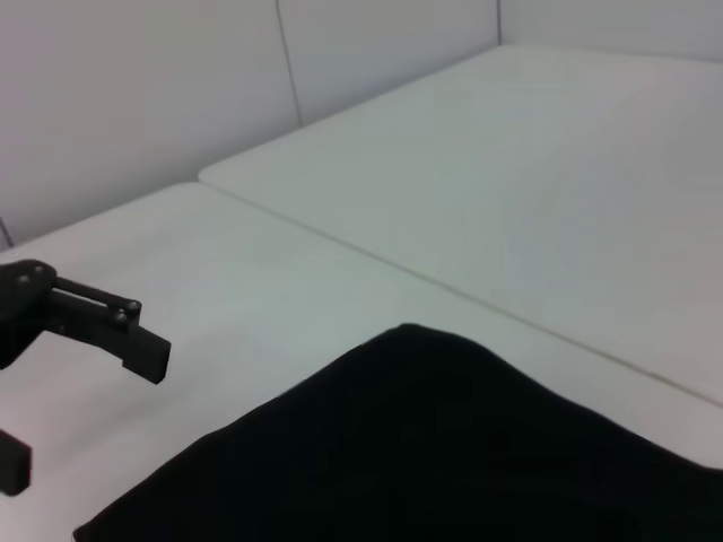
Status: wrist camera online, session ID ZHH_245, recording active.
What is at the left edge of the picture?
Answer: Black gripper fingers
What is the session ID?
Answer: ZHH_245
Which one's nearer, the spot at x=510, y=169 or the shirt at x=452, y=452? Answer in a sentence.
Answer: Of the spot at x=510, y=169 and the shirt at x=452, y=452, nearest the camera position is the shirt.
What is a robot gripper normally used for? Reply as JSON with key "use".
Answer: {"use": "grasping and holding objects"}
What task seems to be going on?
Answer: Handling or folding fabric
